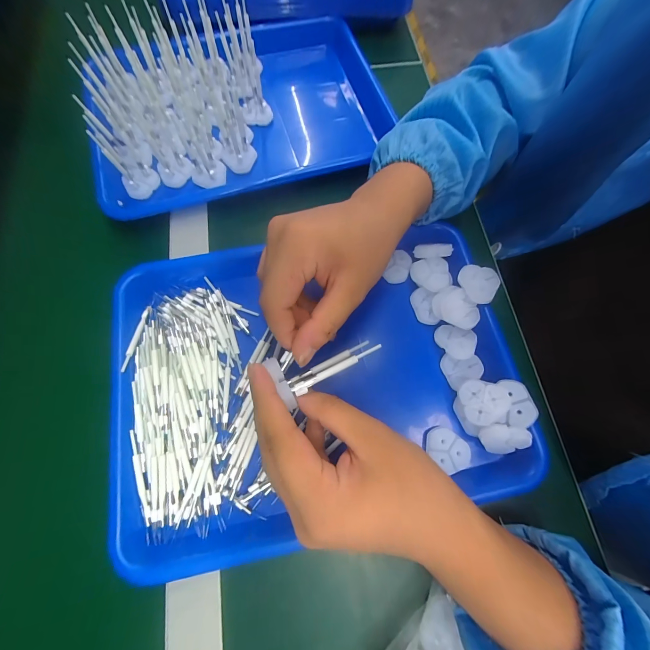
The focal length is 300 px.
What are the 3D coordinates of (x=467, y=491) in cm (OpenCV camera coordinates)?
(11.0, 12.9, 23.1)

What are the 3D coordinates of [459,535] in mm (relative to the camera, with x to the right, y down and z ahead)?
(72, 114, 162)

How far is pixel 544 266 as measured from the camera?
0.291 metres

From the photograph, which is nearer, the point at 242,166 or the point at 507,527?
the point at 507,527

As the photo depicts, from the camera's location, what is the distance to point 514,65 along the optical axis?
0.269m

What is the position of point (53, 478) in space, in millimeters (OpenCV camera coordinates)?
(-592, 336, 655)

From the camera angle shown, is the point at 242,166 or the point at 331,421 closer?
the point at 331,421

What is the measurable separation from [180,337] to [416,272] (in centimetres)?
22.6

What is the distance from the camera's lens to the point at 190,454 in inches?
9.37

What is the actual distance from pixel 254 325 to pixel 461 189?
0.218 meters

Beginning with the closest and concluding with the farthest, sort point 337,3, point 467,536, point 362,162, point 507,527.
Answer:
1. point 467,536
2. point 507,527
3. point 362,162
4. point 337,3

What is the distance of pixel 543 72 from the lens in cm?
25.0

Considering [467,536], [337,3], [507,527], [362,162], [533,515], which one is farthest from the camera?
[337,3]

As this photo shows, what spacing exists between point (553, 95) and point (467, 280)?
15.9 centimetres

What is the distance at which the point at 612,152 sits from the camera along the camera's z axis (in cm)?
23.5

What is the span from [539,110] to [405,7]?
303 millimetres

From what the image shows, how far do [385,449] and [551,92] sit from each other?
1.020 ft

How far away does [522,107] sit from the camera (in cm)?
26.1

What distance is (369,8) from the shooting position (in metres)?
0.396

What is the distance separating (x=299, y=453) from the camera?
158 millimetres

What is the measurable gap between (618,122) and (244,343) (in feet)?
1.128

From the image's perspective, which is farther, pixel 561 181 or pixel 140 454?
pixel 561 181

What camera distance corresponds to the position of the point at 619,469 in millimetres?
216
